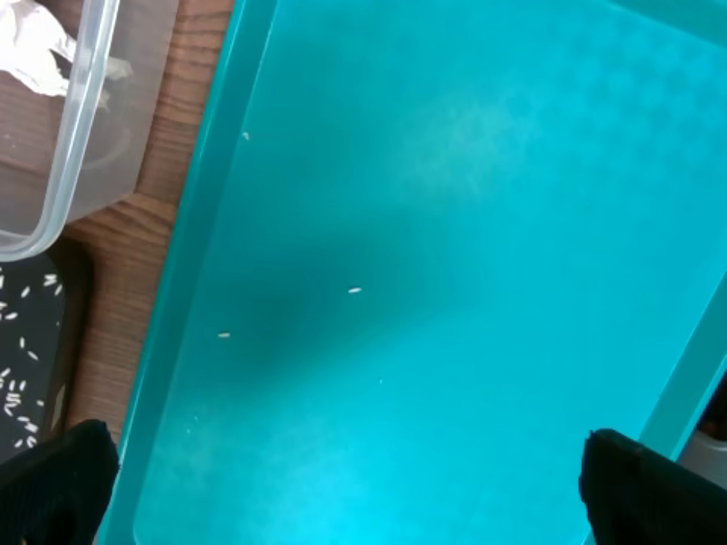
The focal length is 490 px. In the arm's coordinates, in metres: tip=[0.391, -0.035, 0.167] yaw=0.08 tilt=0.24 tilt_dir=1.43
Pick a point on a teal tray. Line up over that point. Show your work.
Teal tray: at (532, 165)
Where the gripper would land: (330, 268)
Error right in the image ~ 0.103 m
Error up in the image ~ 0.054 m
Image right, in the arm's axes = (cos(yaw), sin(yaw)) = (cos(0.08), sin(0.08)) = (0.997, 0.080)
Image up, in the arm's axes = (-sin(yaw), cos(yaw)) = (-0.080, 0.997)
Move = error right * image right + error up * image up = 0.103 * (0.997, 0.080) + 0.054 * (-0.080, 0.997) = (0.098, 0.062) m
New position = tip + move = (0.391, -0.035) + (0.098, 0.062) = (0.489, 0.027) m
Length of the move = sqrt(0.098**2 + 0.062**2) = 0.116 m
Lined up to begin with (within 0.02 m)? 0.116 >= 0.02, so no
